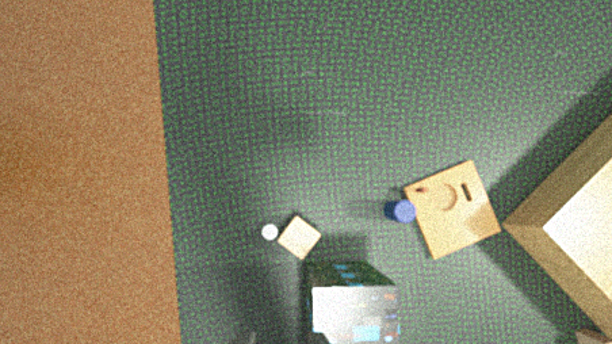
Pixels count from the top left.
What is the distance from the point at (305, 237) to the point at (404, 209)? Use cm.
13.5
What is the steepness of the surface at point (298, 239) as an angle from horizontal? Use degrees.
0
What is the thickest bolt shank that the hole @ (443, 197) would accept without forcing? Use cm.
4.1
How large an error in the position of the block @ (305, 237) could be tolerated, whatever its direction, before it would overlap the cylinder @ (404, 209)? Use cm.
10.0
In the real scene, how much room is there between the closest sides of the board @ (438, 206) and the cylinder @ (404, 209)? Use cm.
1.1
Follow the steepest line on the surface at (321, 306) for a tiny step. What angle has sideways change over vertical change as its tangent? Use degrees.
89
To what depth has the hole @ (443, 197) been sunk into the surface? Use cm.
0.8
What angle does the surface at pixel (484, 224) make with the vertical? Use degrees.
90
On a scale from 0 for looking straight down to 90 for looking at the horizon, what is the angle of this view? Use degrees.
6
